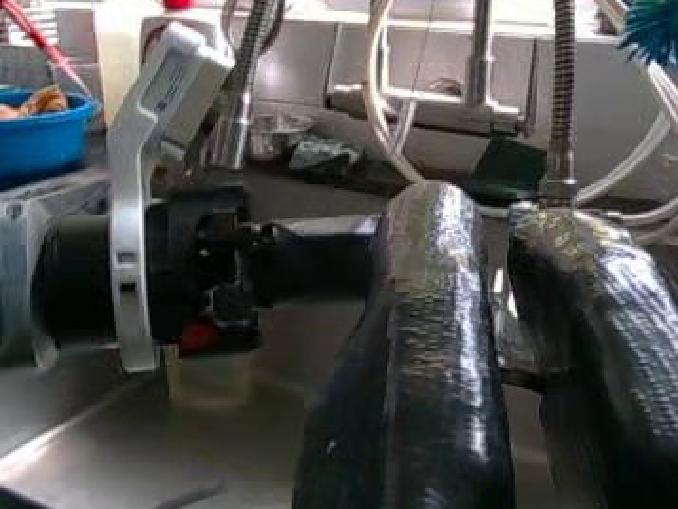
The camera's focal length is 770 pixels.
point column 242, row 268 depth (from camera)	28.1 cm.
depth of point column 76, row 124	72.1 cm.
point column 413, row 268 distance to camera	7.4 cm.
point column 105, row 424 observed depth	74.6 cm.
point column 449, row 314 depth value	6.7 cm.
